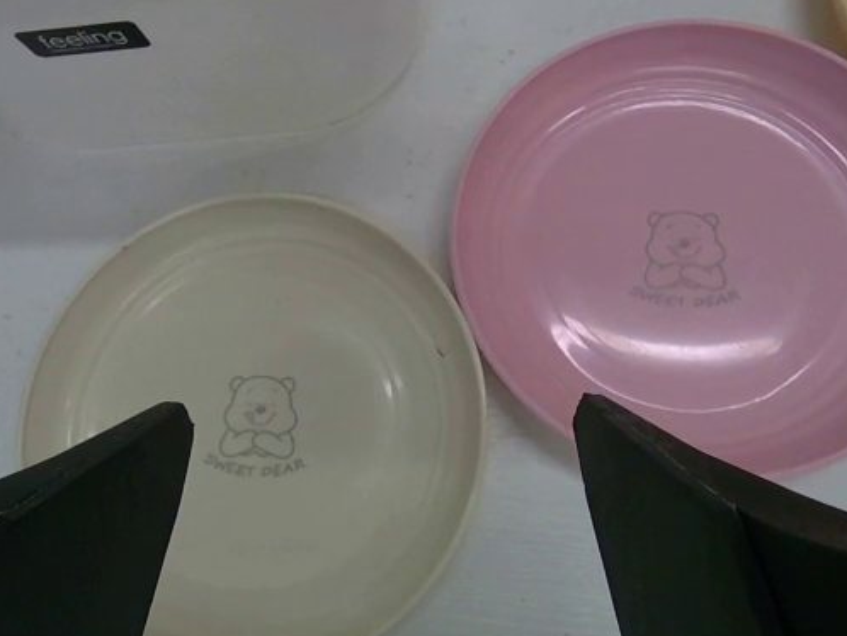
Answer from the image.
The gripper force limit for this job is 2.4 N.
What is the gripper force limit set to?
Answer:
2.4 N
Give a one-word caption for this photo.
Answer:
Plates
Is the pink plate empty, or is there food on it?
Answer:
The pink plate is empty.
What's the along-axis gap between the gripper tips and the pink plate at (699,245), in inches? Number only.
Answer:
5.2
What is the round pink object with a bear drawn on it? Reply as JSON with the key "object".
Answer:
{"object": "plate"}
